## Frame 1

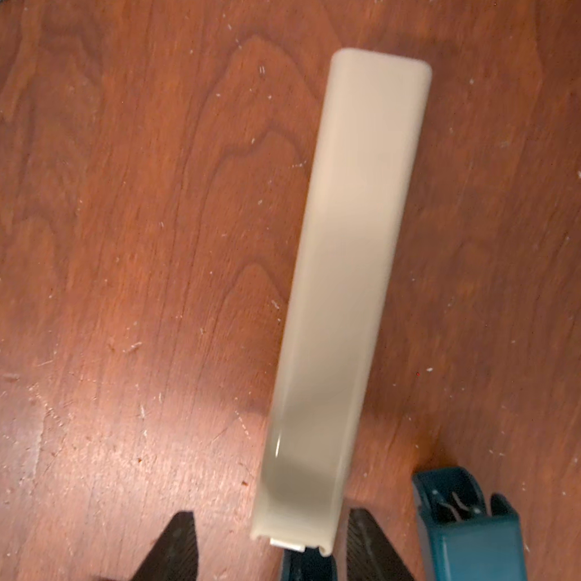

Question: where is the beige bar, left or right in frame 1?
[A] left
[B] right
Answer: [B] right

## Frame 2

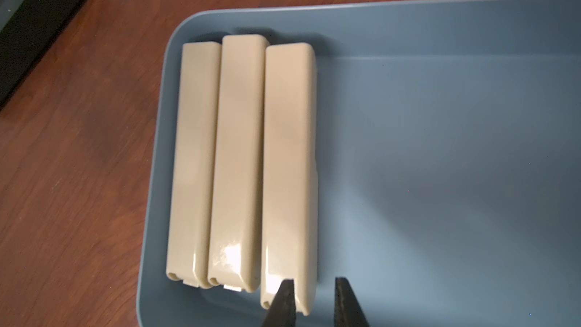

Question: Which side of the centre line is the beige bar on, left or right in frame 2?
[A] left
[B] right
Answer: [A] left

